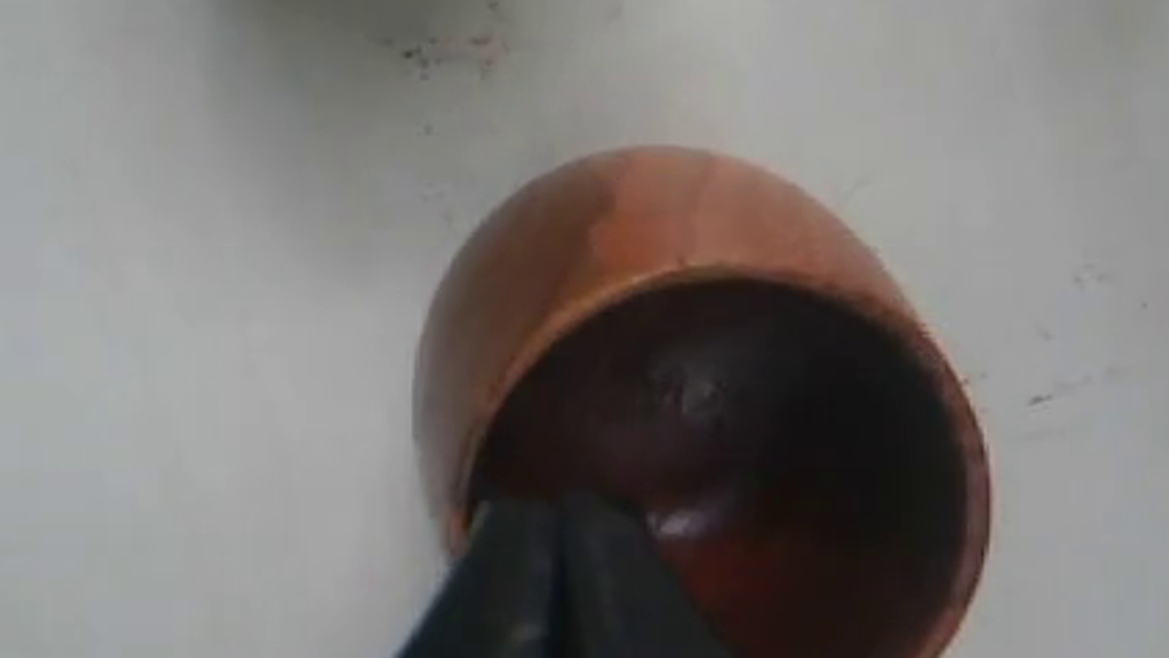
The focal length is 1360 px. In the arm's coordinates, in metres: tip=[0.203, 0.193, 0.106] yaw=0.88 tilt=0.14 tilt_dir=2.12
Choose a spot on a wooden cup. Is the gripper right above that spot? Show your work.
Wooden cup: pixel (661, 333)
Spot straight below the gripper: (524, 270)
Error right in the image ≈ 0.023 m
Error up in the image ≈ -0.007 m
Image right, in the arm's axes = (cos(yaw), sin(yaw)) = (cos(0.88), sin(0.88)) = (0.637, 0.771)
Image up, in the arm's axes = (-sin(yaw), cos(yaw)) = (-0.771, 0.637)
Move = error right × image right + error up × image up = 0.023 × (0.637, 0.771) + (-0.007) × (-0.771, 0.637) = (0.020, 0.013) m
Target = tip + move = (0.203, 0.193) + (0.020, 0.013) = (0.223, 0.206) m
Length of the move = √(0.020² + 0.013²) = 0.024 m
Lined up (within 0.02 m)? 0.024 ≥ 0.02, so no
